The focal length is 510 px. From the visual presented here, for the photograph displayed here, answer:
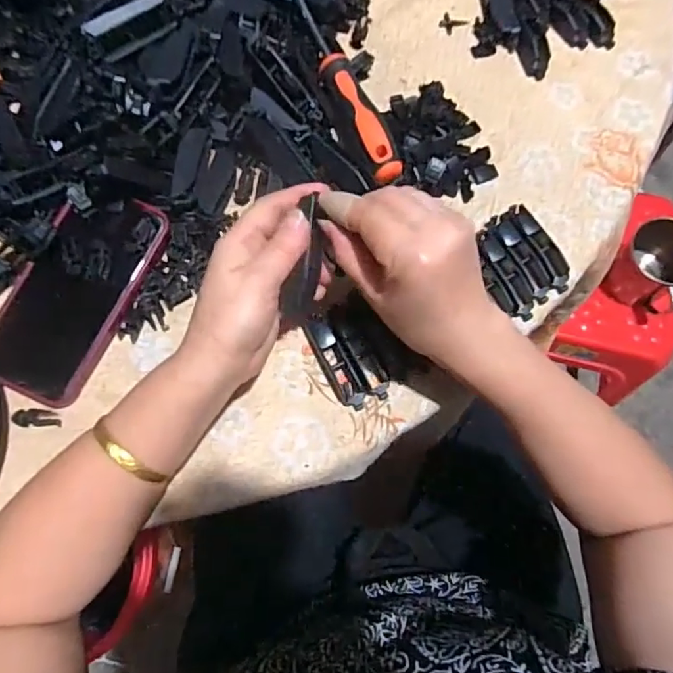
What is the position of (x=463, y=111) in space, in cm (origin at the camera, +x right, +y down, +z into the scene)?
(10.8, -18.9, 44.8)

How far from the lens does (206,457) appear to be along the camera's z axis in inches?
14.21

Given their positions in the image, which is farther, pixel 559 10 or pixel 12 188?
pixel 559 10

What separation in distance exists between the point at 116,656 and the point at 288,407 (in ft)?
2.997

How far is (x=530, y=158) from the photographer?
0.433m

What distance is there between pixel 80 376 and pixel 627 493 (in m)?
0.380

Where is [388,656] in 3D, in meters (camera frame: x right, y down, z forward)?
(0.033, 0.202, 0.310)

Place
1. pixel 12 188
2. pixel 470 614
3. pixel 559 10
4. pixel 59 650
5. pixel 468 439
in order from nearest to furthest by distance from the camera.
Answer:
pixel 59 650
pixel 12 188
pixel 470 614
pixel 559 10
pixel 468 439

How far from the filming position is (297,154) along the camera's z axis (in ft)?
1.337

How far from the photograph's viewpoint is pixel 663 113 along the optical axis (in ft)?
1.452

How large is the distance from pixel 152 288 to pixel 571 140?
36.1 cm

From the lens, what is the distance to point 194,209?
39.9cm

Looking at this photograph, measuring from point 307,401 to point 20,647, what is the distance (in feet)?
0.706

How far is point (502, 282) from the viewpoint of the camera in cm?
38.8

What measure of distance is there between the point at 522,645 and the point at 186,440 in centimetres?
23.5

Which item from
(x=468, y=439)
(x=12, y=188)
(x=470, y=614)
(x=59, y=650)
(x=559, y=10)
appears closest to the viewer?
(x=59, y=650)

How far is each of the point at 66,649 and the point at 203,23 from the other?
1.473 ft

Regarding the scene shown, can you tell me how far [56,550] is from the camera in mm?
289

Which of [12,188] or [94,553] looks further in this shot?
[12,188]

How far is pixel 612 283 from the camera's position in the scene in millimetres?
703

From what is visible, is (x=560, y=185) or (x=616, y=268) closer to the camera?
(x=560, y=185)

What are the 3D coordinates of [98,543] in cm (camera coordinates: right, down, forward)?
(-14.2, 12.5, 30.4)

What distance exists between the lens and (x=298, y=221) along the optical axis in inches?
12.09
